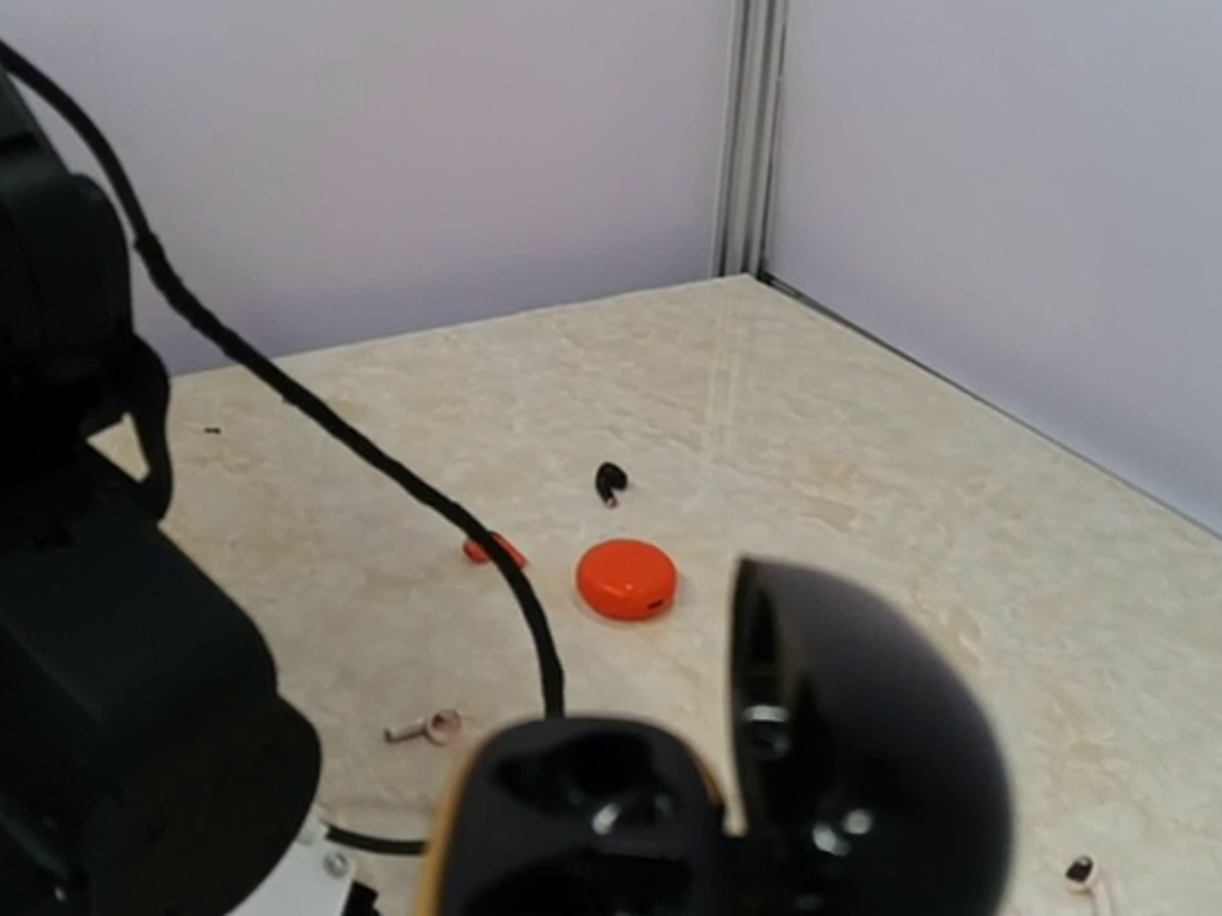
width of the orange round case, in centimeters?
4.8 cm

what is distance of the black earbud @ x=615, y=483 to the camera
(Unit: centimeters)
64.3 cm

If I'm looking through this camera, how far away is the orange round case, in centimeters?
53.8 cm

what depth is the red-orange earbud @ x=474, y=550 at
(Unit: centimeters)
58.2 cm

